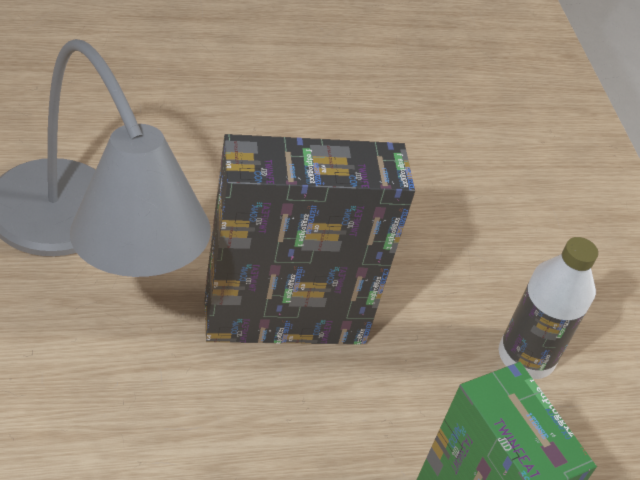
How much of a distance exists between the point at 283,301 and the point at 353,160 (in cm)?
16.2

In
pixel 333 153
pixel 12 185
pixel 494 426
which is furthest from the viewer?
pixel 12 185

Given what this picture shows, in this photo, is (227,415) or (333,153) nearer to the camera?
(333,153)

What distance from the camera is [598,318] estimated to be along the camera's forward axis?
3.637 ft

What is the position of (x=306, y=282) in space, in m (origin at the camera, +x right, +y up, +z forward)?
(-0.012, -0.039, 0.952)

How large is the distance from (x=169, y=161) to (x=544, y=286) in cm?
37.7

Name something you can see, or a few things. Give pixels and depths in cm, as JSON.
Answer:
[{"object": "box", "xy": [303, 238], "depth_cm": 90.6}]

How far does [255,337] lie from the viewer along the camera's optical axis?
3.306ft

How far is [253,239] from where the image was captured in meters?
0.90

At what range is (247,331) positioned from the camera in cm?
99.9

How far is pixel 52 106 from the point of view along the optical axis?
0.96 meters

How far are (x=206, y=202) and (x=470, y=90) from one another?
40.5 cm

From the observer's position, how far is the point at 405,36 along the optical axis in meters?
1.39

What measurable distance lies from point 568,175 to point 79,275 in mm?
591

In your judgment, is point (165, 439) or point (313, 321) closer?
point (165, 439)

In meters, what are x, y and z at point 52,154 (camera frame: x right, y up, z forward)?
(-0.260, 0.083, 1.016)

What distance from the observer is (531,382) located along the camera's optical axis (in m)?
0.81

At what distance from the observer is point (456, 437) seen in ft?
2.71
